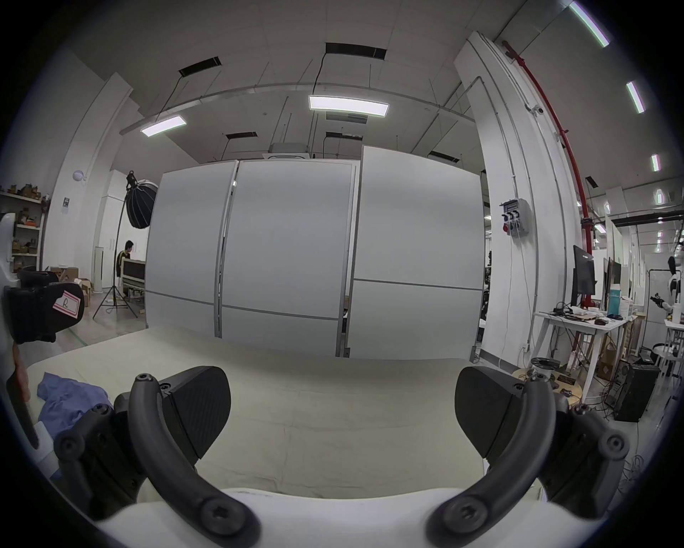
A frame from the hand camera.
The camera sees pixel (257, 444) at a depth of 375 mm.
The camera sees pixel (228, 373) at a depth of 701 mm.
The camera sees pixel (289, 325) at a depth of 1442 mm.
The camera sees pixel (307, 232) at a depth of 1450 mm.
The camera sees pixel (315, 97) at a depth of 2226 mm.
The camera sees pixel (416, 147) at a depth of 6008 mm.
